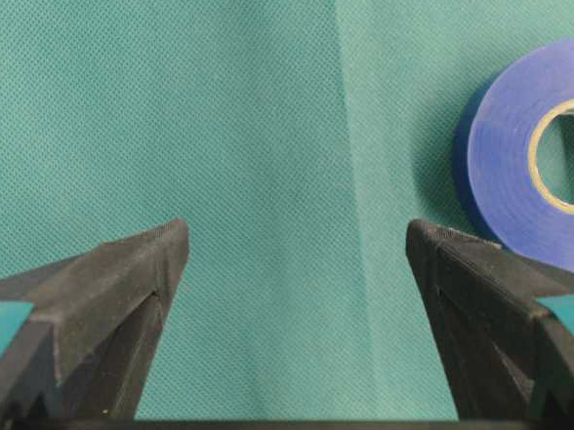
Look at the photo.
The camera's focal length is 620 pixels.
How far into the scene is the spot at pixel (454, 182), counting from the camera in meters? ~0.211 meters
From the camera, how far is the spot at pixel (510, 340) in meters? ~0.100 meters
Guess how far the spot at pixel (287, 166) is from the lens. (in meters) ~0.210 meters
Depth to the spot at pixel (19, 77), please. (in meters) ~0.205 meters
